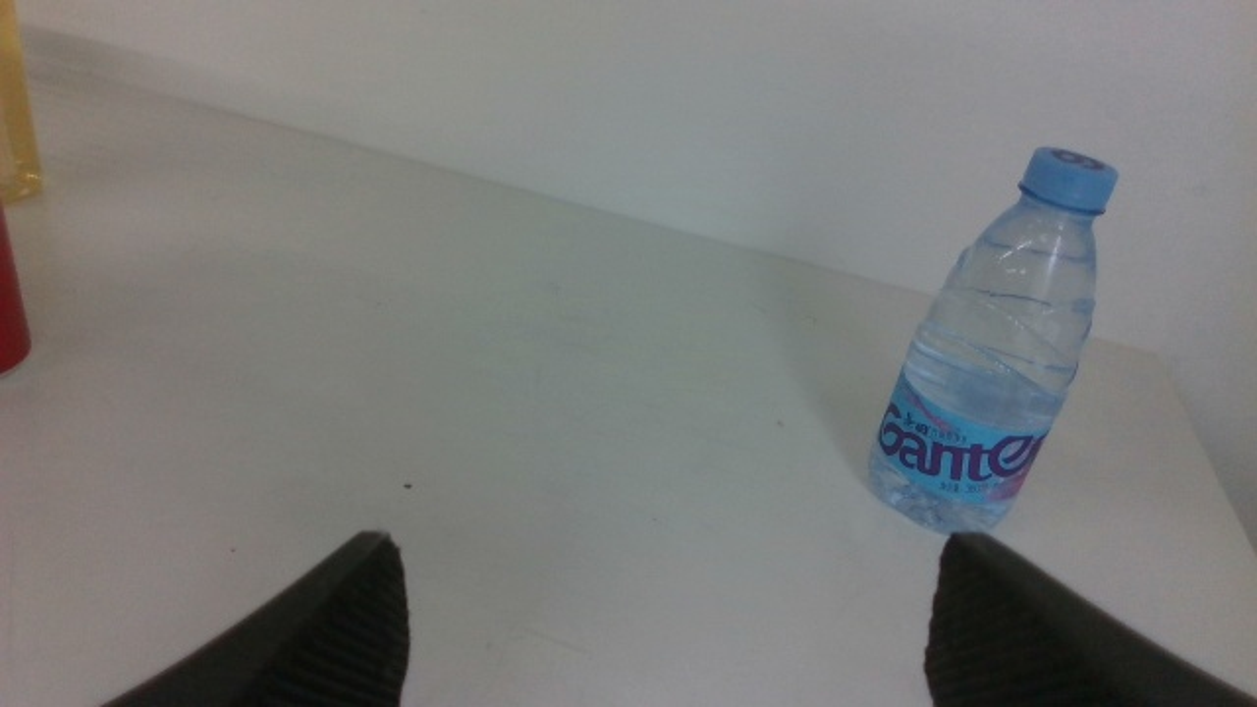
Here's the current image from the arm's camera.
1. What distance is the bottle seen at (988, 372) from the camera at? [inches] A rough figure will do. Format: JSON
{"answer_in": 14}
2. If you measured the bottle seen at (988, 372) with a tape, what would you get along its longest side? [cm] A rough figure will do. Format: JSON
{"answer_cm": 17}
